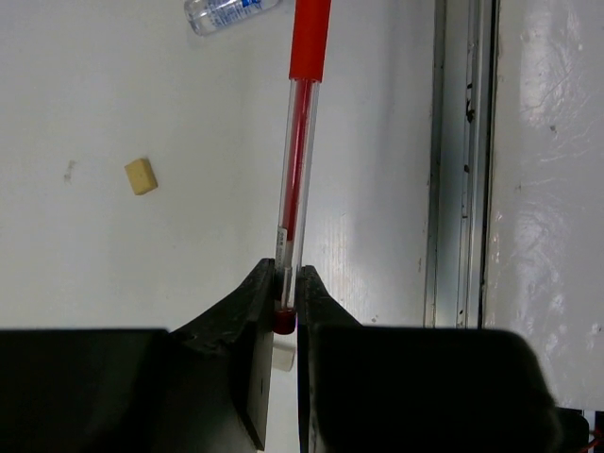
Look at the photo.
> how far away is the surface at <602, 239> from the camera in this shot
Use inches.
12.0
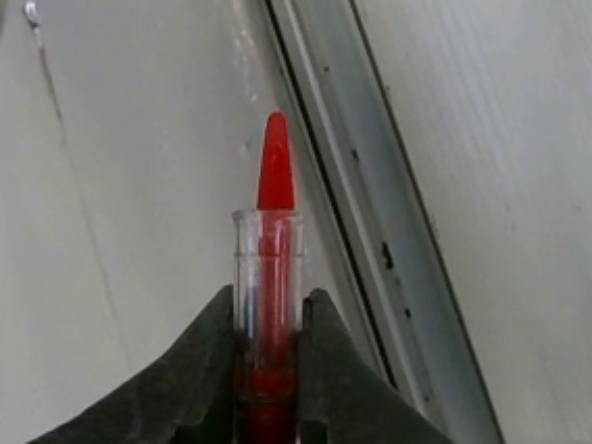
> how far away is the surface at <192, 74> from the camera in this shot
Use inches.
16.0
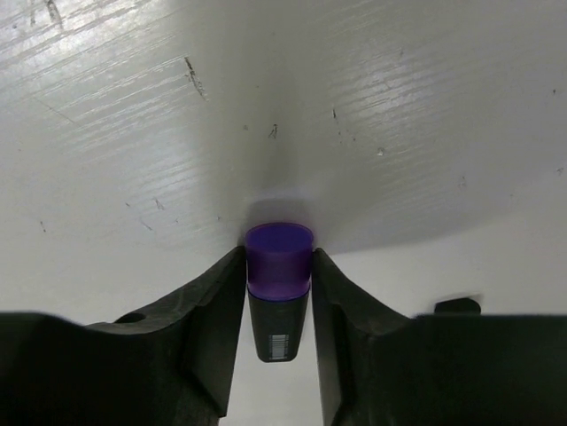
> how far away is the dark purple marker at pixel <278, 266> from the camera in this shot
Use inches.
5.1
